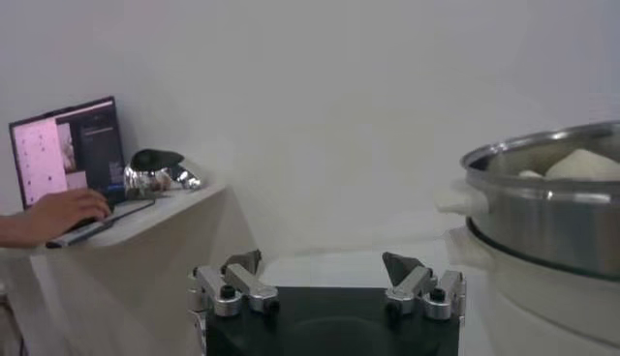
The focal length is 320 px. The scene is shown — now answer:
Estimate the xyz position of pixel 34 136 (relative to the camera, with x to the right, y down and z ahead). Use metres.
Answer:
(-0.760, -0.116, 0.865)

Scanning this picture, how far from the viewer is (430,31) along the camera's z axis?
0.63 metres

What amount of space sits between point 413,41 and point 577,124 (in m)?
0.35

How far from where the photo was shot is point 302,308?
154 millimetres

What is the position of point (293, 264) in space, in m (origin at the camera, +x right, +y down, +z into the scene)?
(-0.042, 0.193, 0.720)

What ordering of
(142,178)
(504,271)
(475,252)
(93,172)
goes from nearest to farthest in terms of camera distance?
(504,271) → (475,252) → (142,178) → (93,172)

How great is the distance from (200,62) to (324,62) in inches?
11.75

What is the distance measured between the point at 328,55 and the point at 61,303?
111.9cm

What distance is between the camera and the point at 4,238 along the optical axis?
477 mm

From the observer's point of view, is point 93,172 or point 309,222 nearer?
point 309,222

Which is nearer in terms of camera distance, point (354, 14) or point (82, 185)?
point (354, 14)

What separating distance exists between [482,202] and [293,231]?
1.723 ft

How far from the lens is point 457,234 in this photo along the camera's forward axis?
37.4 cm

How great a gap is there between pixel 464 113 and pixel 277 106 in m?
0.40

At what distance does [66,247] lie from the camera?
43.7 cm

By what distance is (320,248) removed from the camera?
0.76 meters

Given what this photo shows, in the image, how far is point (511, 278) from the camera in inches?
11.48

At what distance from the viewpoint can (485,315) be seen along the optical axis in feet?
1.26

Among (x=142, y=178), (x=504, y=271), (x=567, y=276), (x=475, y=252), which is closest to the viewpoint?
(x=567, y=276)

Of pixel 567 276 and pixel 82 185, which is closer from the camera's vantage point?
pixel 567 276

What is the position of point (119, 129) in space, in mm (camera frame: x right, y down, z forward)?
(-495, -129, 816)

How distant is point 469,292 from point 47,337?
1.19 metres

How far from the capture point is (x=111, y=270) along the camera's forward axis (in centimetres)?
93.2
